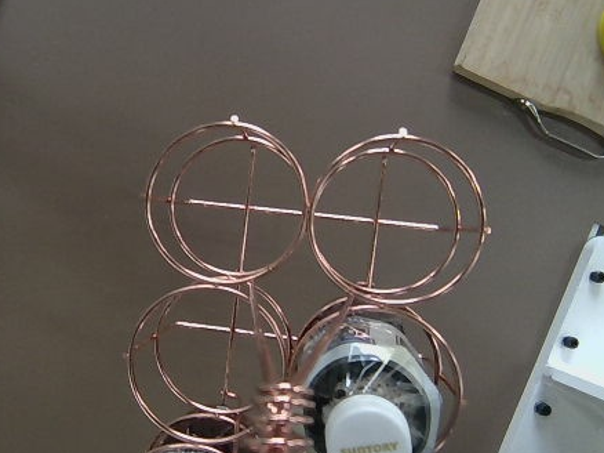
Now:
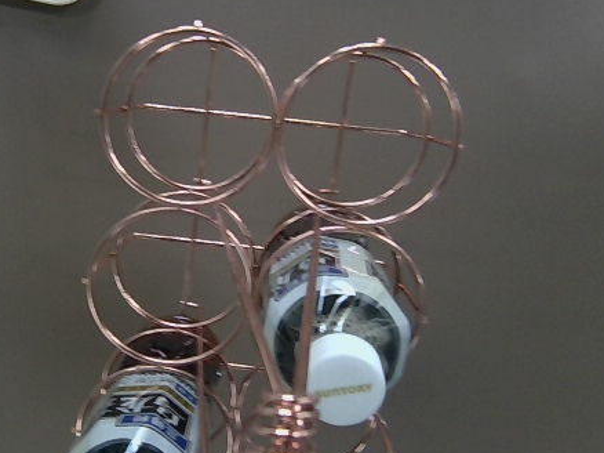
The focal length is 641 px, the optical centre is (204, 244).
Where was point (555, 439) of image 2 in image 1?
out of view
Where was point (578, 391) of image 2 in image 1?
out of view
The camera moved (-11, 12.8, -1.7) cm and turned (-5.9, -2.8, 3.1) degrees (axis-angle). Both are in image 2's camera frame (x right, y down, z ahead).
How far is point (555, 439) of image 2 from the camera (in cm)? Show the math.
Same point in image 1: out of view, so can't triangulate
Depth by eye ≈ 58.6 cm
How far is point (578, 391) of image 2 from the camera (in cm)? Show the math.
Same point in image 1: out of view, so can't triangulate
Depth by eye ≈ 58.0 cm
